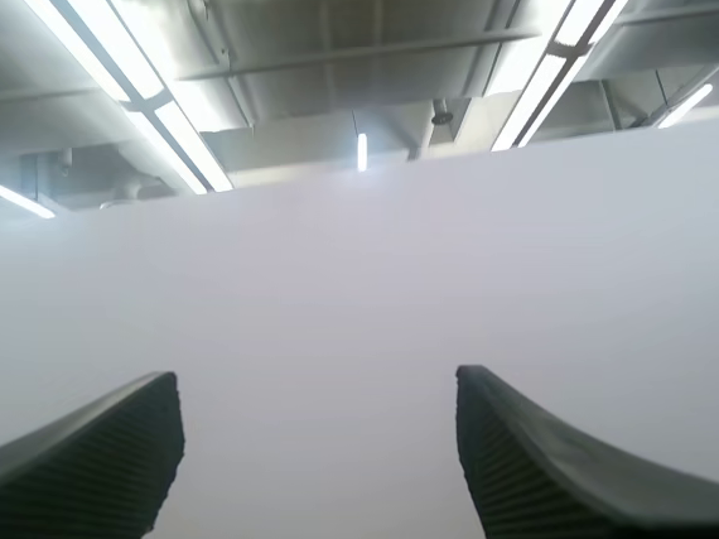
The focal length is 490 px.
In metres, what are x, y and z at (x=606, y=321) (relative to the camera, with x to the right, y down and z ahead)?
(0.268, 0.056, 0.525)

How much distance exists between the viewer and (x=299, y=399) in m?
0.519

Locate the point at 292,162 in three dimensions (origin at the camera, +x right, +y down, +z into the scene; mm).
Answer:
(-468, -747, 3423)

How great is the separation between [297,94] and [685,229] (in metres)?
2.039

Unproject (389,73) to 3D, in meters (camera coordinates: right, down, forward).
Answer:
(0.138, -0.909, 2.267)

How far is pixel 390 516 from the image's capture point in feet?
1.567

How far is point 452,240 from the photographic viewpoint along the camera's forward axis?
0.583 m

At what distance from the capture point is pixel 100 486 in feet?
0.283

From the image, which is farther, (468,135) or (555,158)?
(468,135)

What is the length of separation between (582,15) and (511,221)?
172.8 cm

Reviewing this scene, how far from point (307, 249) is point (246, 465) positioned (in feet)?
0.811

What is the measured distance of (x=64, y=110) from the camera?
2.298m

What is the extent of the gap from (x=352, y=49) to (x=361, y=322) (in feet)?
5.997

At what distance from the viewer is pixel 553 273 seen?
21.89 inches

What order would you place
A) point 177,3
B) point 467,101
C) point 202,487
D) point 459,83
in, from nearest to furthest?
point 202,487, point 177,3, point 459,83, point 467,101

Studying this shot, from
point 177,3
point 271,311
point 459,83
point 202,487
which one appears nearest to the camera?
point 202,487

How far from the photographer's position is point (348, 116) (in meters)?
2.987

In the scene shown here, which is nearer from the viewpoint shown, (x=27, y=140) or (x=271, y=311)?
(x=271, y=311)

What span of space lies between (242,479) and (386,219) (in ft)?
1.076

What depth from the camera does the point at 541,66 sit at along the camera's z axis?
2.201m

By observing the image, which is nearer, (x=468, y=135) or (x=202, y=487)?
(x=202, y=487)

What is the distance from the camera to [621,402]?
0.499m

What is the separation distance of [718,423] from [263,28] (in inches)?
77.01
